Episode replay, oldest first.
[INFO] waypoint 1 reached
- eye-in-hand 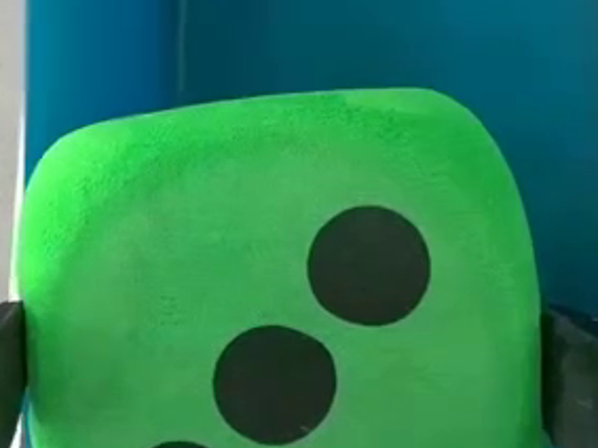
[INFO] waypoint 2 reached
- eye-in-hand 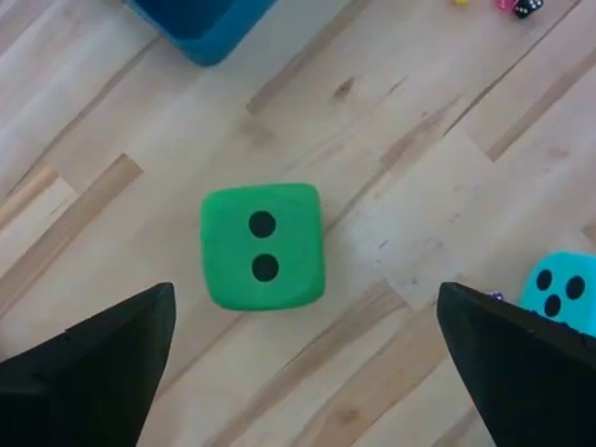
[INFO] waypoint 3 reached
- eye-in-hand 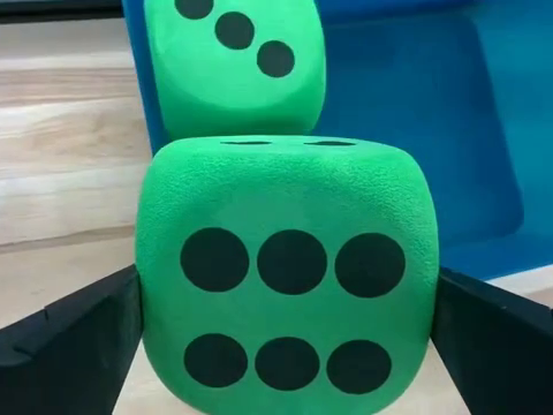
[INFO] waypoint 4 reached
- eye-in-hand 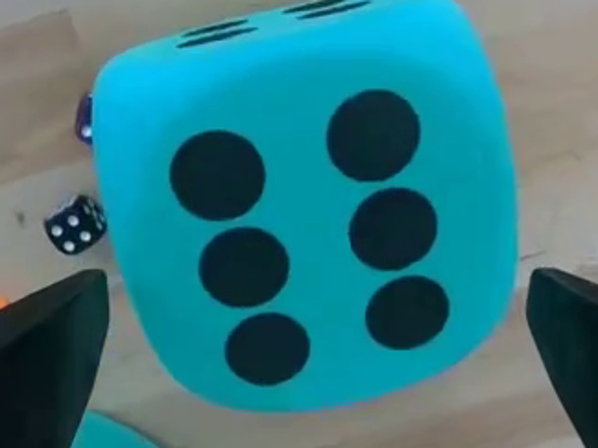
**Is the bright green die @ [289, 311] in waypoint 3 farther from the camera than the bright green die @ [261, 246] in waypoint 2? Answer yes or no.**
No

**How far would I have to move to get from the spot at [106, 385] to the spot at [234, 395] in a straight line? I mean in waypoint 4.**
11.0 cm

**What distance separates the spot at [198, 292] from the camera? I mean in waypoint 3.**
9.1 cm

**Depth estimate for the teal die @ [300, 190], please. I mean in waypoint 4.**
10.7 cm

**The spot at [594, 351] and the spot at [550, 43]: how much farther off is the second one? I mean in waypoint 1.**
8.6 cm

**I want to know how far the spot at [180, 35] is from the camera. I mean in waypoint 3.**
15.6 cm

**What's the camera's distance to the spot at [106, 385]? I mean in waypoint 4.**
21.4 cm

